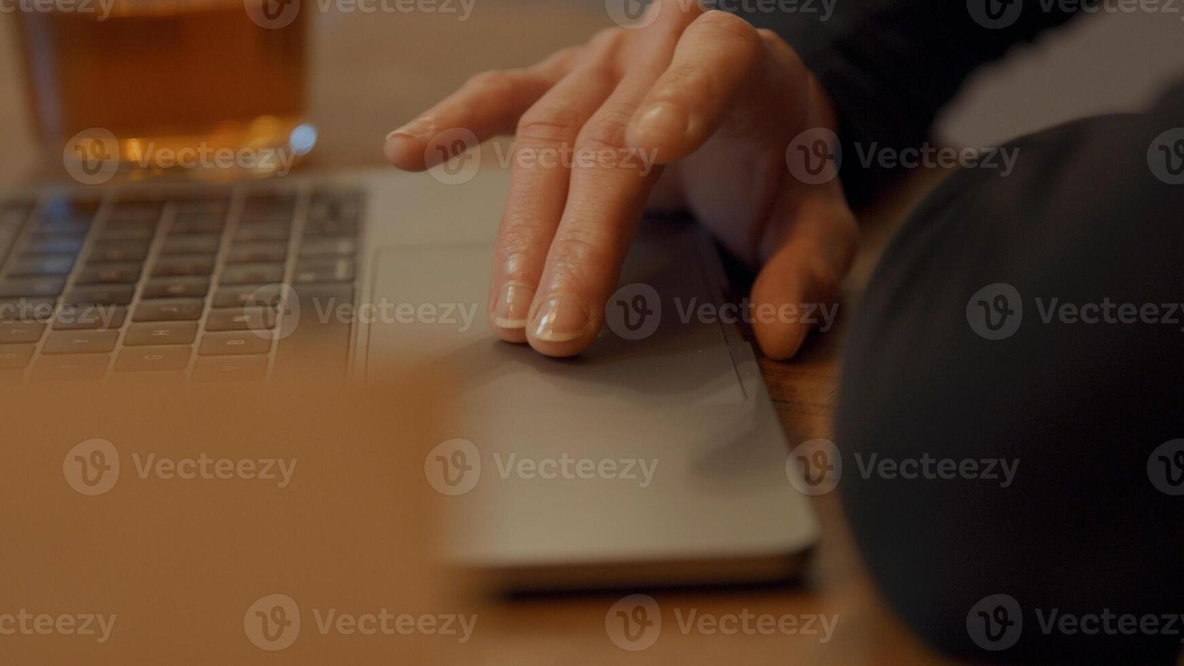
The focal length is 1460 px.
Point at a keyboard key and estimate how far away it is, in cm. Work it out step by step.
Position in the image: (68, 368)
Opposite edges: (30, 373), (105, 364)
Size in pixels = √((105 − 30)² + (373 − 364)²) = 76 px
Real size ≈ 1.6 cm
Distance = focal length × real size ÷ size in pixels = 1460 × 1.6 ÷ 76 = 30.7 cm
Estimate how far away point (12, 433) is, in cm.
15.2
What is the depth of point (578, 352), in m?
0.303
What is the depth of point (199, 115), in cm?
43.0
